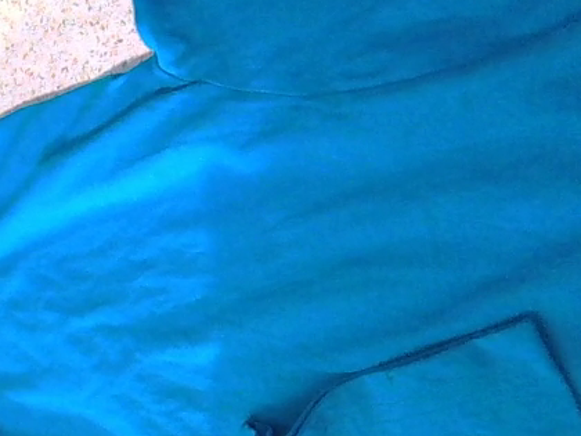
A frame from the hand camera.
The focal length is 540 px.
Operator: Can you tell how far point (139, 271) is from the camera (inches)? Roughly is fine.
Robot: 11in from the camera.
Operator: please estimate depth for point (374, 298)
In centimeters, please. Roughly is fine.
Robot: Around 21cm.
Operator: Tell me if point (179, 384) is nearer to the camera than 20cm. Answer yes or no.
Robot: No
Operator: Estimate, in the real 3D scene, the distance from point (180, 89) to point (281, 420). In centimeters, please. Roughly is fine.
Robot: About 15cm.
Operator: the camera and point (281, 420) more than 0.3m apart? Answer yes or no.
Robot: No
